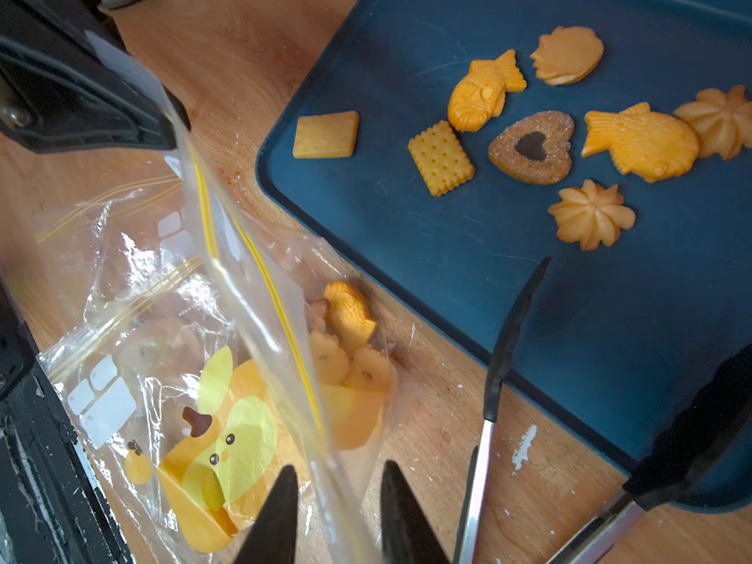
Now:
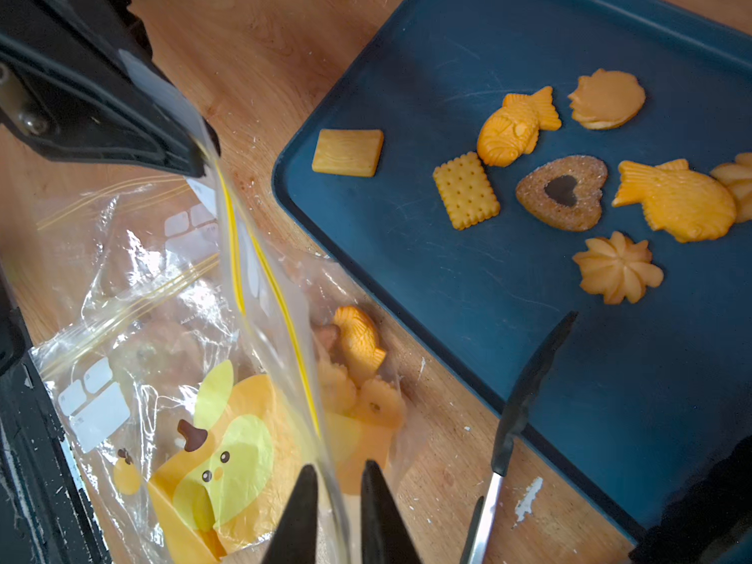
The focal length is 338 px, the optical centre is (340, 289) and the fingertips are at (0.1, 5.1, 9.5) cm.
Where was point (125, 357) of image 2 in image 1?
[128, 353]
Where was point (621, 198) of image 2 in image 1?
[589, 147]
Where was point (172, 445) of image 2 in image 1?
[179, 434]
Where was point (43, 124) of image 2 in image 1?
[26, 116]
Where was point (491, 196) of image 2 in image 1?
[465, 160]
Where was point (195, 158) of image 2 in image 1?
[165, 130]
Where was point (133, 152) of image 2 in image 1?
[110, 133]
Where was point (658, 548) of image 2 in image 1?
[648, 474]
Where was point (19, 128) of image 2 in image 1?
[5, 122]
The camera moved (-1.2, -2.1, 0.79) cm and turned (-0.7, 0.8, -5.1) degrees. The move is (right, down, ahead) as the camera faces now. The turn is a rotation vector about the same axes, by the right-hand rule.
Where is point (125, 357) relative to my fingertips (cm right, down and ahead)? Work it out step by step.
Match in image 1: (128, 353)
Lens distortion: small
Corrected for the turn = (128, 353) rotated by (0.7, -0.8, 5.1) degrees = (117, 330)
Shift in y = 330 − 357 = -27 px
Pixels from centre = 330 − 289 = 41 px
Depth = (focal length × move down − pixels from centre × move ahead) / shift = (338 × (-2.1) − 41 × 0.79) / (-27) = (-709.8 − 32.39) / (-27) = -742.19 / (-27) = 27.5 cm
Right of the camera ≈ -17.5 cm
Down from the camera ≈ 5.2 cm
Offset = (right, down, depth) − fingertips = (-17.5, 5.2, 27.5) − (0.1, 5.1, 9.5) = (-17.6, 0.1, 18.0) cm
Between the fingers? no
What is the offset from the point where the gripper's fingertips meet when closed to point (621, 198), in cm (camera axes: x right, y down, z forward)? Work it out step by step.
Match in image 1: (589, 147)
Lens distortion: small, but non-square pixels can throw off triangulation
Depth by eye ≈ 21.8 cm
Right of the camera ≈ 18.2 cm
Down from the camera ≈ -5.4 cm
Offset = (right, down, depth) − fingertips = (18.2, -5.4, 21.8) − (0.1, 5.1, 9.5) = (18.1, -10.5, 12.3) cm
Between the fingers? no
